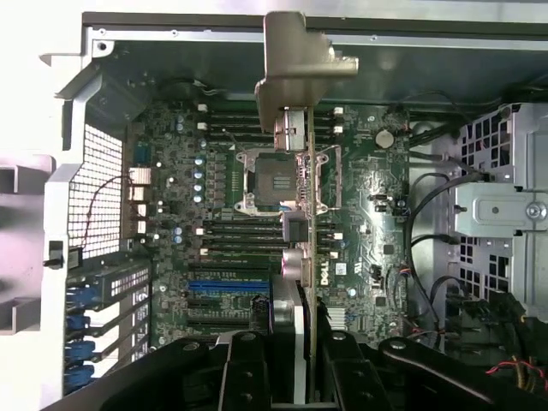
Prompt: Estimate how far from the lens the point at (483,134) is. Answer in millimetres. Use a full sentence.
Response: The point at (483,134) sits 345 mm from the camera.

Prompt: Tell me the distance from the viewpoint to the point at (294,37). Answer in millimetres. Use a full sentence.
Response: Relative to the camera, the point at (294,37) sits at a depth of 102 mm.

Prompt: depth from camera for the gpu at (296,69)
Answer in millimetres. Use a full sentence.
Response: The gpu at (296,69) lies at roughly 101 mm from the camera.

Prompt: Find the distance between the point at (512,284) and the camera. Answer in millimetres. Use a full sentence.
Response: Looking through the camera, the point at (512,284) is about 298 mm away.

